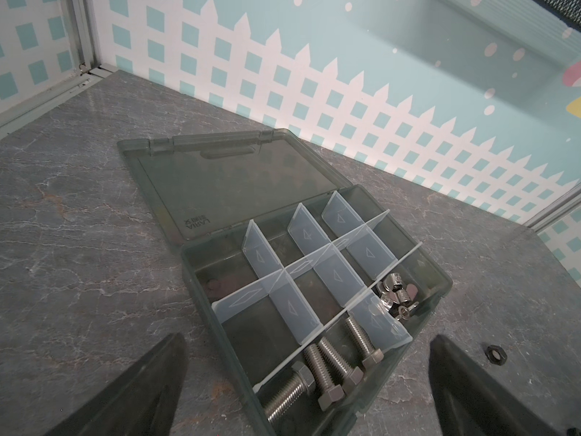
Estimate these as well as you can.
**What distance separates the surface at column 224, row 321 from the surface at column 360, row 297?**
Around 14.1 centimetres

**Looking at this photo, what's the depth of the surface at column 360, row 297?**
Around 25.4 centimetres

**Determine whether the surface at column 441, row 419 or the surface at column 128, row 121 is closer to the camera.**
The surface at column 441, row 419

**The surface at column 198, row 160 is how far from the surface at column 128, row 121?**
Around 12.3 centimetres

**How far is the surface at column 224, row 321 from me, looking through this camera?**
Around 25.1 centimetres

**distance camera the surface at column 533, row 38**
Around 42.3 centimetres

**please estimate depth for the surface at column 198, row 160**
Around 38.3 centimetres

